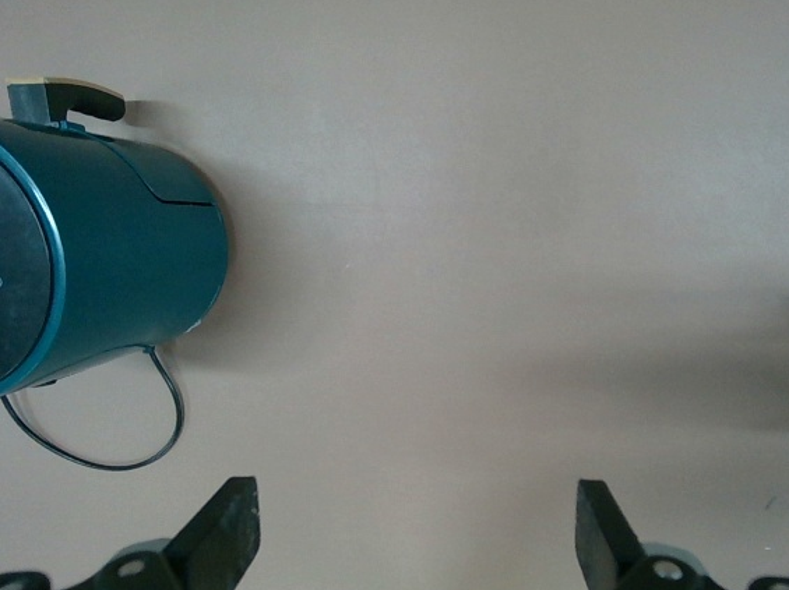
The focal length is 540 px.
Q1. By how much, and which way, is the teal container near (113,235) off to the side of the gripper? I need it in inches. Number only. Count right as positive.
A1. -10.4

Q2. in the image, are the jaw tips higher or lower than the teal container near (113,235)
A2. lower

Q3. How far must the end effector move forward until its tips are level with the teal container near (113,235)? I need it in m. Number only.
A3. 0.280

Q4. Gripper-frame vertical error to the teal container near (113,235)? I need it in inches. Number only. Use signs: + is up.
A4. 3.9

